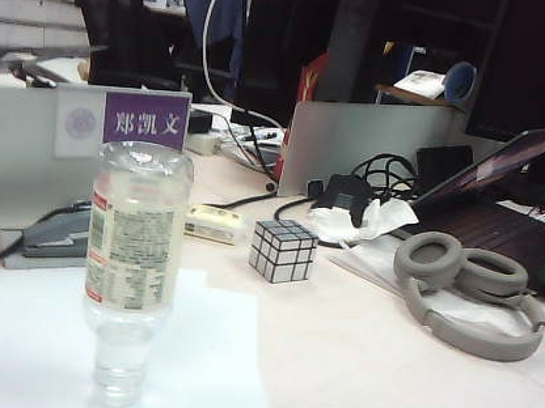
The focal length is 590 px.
longest extent of the bottle at <130, 266> (inches) = 8
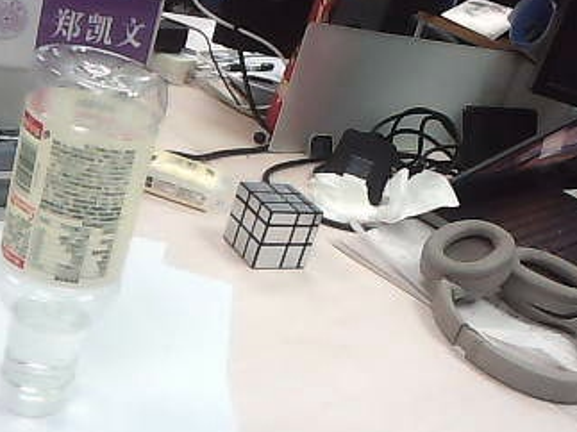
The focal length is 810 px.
longest extent of the plastic bottle at <66, 229> (inches) = 8
